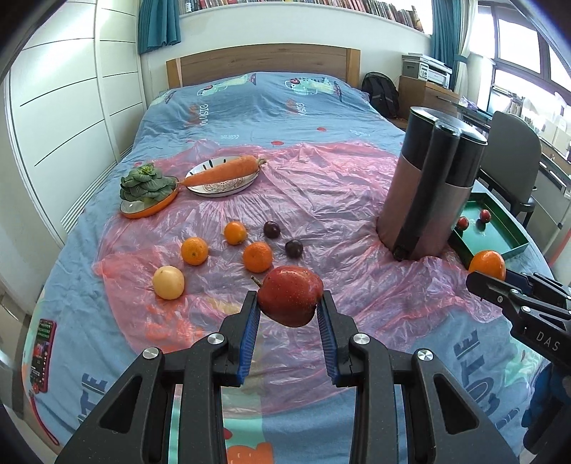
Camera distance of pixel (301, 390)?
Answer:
Along the camera's viewing axis, pixel (301, 390) is 19.9 centimeters out.
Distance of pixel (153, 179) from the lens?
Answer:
The camera is separated from pixel (153, 179) by 44.3 centimeters.
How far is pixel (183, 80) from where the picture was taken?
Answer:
The camera is separated from pixel (183, 80) by 123.1 centimeters.
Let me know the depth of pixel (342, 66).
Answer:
Pixel (342, 66) has a depth from the camera of 130.5 centimeters.
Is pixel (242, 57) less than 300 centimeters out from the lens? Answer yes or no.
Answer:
Yes
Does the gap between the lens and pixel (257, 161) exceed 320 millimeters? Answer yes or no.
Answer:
Yes
